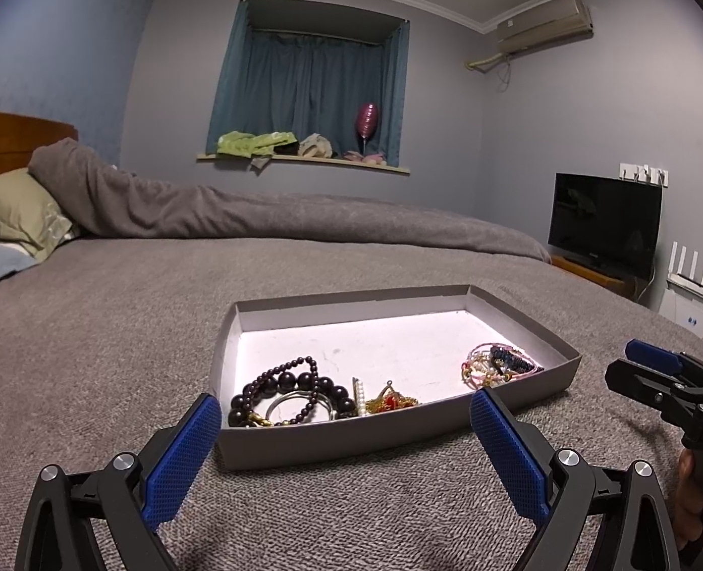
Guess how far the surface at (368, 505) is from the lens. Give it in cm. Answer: 13.1
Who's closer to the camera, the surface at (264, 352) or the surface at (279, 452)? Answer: surface at (279, 452)
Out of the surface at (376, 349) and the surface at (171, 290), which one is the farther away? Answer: surface at (171, 290)
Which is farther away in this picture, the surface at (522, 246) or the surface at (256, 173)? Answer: surface at (256, 173)
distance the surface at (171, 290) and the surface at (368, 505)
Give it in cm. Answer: 40.8
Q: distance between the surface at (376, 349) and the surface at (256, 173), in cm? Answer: 211.8
